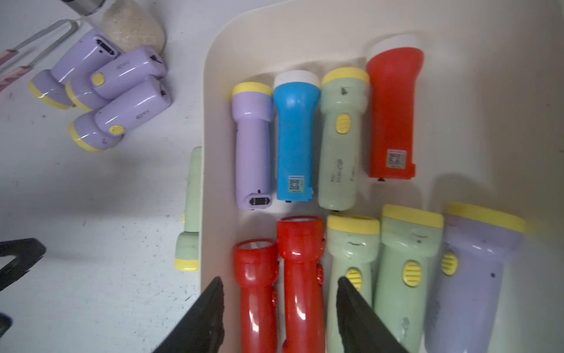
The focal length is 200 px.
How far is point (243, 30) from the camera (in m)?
0.182
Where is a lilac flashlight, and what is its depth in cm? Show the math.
Location: (251, 103)
Endpoints: (236, 145), (269, 145)
Size in the image = 269 - 236 = 33 px
Real size ~ 3.5 cm
Distance = focal length * real size / size in the image = 200 * 3.5 / 33 = 21.2 cm
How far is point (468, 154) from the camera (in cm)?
18.8
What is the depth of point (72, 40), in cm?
32.9
